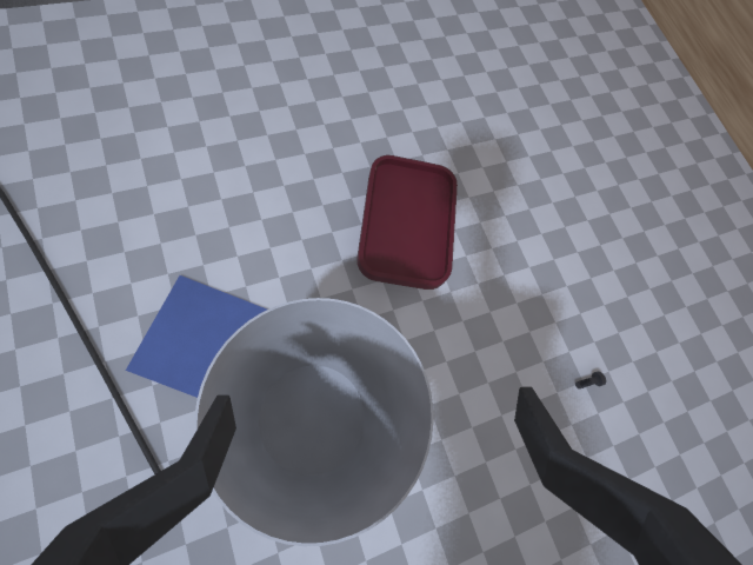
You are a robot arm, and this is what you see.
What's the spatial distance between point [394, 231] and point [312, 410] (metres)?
0.15 m
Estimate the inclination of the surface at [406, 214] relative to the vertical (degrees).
90 degrees
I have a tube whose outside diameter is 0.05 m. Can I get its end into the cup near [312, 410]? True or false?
true
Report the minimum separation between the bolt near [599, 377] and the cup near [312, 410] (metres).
0.16 m
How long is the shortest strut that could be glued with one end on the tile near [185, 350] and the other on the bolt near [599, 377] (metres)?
0.24 m
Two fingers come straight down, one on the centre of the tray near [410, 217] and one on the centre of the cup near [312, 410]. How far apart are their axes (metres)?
0.17 m
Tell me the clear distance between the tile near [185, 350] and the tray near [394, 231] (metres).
0.07 m
